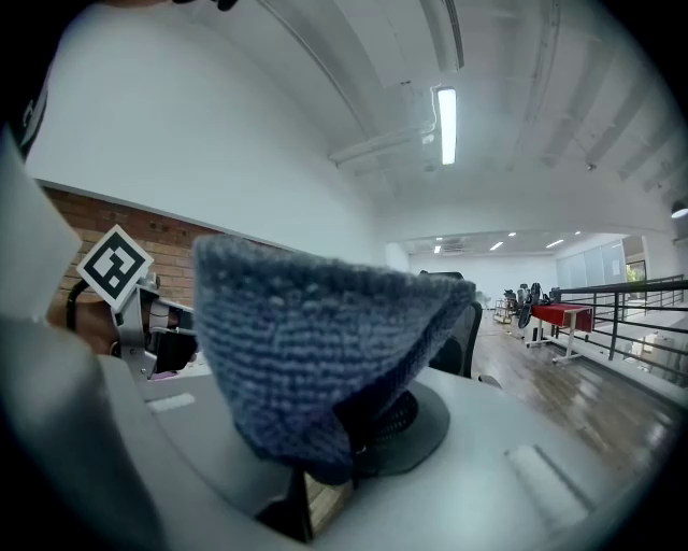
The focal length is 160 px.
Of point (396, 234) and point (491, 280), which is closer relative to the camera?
point (396, 234)

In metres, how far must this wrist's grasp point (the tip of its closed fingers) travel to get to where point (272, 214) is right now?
1.389

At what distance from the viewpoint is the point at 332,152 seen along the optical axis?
196.6 cm

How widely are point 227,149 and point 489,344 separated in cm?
430.8

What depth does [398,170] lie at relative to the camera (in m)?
2.659

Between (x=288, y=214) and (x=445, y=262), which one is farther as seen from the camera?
(x=445, y=262)

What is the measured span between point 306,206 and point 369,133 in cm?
143.5

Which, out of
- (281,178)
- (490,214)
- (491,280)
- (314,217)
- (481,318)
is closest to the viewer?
(481,318)

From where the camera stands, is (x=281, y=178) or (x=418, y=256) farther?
(x=418, y=256)

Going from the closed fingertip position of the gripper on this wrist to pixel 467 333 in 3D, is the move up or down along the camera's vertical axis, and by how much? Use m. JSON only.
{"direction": "down", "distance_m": 0.264}

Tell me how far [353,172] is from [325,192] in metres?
1.022

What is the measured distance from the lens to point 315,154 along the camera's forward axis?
166.6cm

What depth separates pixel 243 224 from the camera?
102.7cm

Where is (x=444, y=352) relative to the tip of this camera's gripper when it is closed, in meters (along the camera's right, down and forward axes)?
(0.544, 0.374, 0.649)

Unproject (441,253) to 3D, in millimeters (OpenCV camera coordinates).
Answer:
(2956, -640, 4594)

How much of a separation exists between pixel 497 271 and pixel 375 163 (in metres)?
4.470

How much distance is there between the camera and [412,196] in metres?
2.948

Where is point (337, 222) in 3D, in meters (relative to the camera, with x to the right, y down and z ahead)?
(-0.114, -0.668, 2.034)

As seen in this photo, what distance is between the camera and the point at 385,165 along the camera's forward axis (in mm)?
2368

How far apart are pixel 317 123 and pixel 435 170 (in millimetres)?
2190

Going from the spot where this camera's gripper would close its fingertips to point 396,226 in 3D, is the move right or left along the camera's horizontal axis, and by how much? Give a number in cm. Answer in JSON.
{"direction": "right", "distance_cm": 100.4}

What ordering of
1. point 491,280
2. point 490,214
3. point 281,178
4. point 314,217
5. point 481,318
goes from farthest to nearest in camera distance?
point 491,280, point 490,214, point 314,217, point 281,178, point 481,318

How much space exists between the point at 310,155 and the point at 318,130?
1.761ft

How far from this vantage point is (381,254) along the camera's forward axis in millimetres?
3156

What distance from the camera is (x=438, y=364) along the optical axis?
74.9 cm

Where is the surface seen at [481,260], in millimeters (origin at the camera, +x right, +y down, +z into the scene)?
(3980, -386, 3969)

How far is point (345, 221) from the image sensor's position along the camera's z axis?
2214 mm
